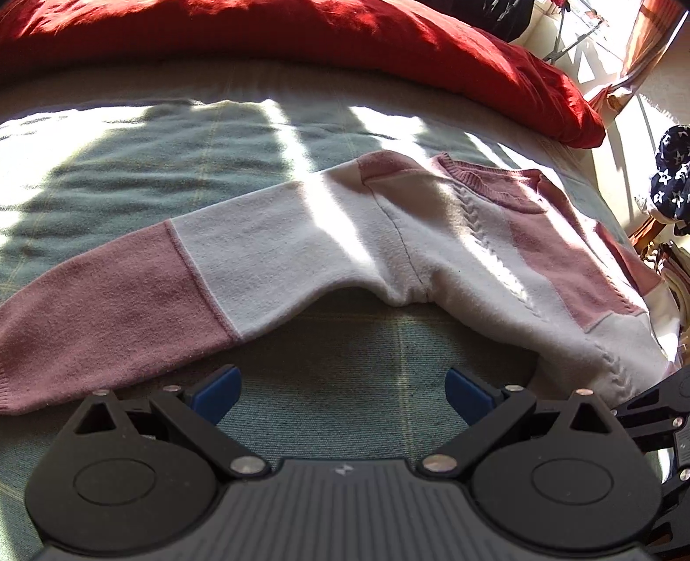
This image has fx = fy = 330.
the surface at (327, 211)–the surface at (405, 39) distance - 42.7 cm
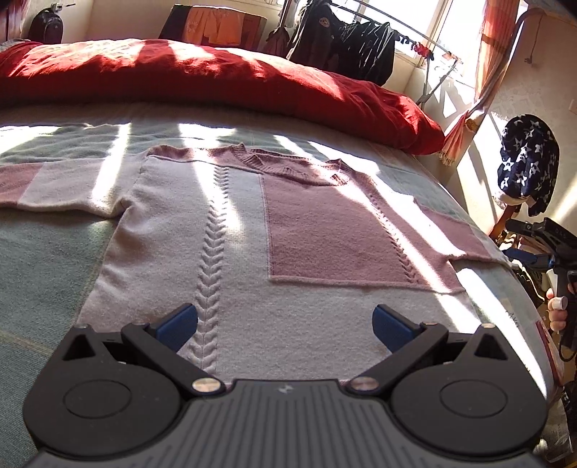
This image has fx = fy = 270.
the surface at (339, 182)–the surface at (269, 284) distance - 25.2 cm
